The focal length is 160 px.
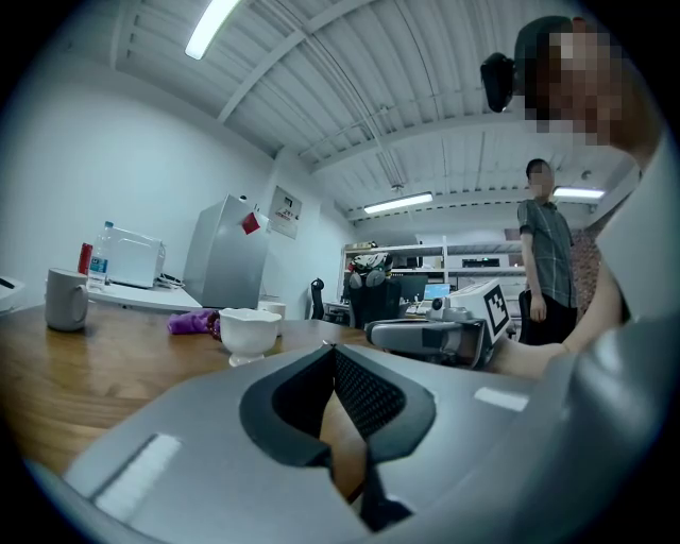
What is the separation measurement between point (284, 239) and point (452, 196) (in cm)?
293.1

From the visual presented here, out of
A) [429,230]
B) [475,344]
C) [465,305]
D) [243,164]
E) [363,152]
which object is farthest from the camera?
[429,230]

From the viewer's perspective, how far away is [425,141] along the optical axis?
1.57m

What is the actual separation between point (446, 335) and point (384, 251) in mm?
2724

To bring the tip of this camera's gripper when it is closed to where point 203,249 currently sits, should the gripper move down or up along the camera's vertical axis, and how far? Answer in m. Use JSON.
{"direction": "up", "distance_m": 0.208}

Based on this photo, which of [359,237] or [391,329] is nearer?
[391,329]

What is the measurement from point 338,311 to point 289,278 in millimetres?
965

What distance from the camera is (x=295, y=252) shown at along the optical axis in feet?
6.80

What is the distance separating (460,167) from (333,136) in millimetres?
1899

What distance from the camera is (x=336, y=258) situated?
10.185ft

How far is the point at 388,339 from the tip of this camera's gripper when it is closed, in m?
0.06

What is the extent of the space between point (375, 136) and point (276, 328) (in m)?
2.01

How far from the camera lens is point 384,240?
3547 mm

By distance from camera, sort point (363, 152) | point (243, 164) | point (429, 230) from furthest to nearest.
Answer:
point (429, 230), point (363, 152), point (243, 164)

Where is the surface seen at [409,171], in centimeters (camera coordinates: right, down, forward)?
(107.9, -153.2, 213.3)

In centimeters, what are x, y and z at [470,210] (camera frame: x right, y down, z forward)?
(254.6, -116.8, 251.9)

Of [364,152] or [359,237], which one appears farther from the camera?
[359,237]

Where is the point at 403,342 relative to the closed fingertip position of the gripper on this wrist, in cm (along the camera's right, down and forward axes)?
(5.4, 1.7, 3.3)

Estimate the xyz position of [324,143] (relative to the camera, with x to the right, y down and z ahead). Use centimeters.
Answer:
(-20.6, -174.3, 186.3)

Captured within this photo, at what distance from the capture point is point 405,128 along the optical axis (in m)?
1.47

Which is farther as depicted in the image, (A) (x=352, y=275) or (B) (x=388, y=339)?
(A) (x=352, y=275)

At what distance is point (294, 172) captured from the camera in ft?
6.55

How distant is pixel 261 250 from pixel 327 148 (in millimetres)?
1757

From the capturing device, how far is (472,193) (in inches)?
87.62

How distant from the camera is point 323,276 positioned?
9.027 ft

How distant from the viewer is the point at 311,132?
1.67 m

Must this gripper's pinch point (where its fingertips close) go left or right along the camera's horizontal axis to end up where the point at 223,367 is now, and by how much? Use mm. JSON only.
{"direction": "left", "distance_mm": 182}
